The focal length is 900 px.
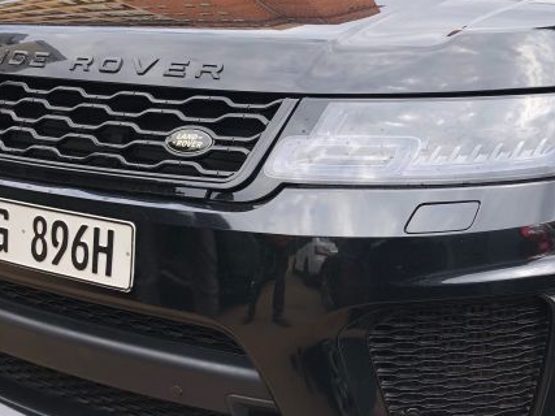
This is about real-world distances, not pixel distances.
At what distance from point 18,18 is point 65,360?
2.34ft

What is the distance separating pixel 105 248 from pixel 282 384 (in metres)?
0.37

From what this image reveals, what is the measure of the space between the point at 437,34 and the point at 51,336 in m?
0.86

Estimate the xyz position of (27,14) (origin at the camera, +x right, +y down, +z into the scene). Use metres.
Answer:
(-0.51, -0.39, 1.89)

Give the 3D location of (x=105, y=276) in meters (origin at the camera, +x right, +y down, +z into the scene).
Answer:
(-0.28, 0.11, 1.52)

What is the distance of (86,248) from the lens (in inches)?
60.9

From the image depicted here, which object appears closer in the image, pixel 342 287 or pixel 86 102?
pixel 342 287

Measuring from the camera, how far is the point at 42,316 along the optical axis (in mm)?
1661

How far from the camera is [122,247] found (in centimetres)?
151

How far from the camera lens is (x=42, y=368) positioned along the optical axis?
5.95 feet

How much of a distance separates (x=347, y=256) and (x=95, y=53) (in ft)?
2.05

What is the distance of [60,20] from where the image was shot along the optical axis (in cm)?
180

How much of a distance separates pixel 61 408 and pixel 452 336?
31.2 inches

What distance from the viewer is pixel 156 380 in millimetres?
1525

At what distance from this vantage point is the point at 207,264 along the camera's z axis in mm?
1435

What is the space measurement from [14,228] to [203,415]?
468 mm

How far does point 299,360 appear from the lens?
4.58 ft

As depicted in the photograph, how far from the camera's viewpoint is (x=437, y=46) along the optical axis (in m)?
1.50

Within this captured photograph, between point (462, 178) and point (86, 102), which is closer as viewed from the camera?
point (462, 178)

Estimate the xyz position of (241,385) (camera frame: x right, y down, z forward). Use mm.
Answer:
(-57, 281, 1450)
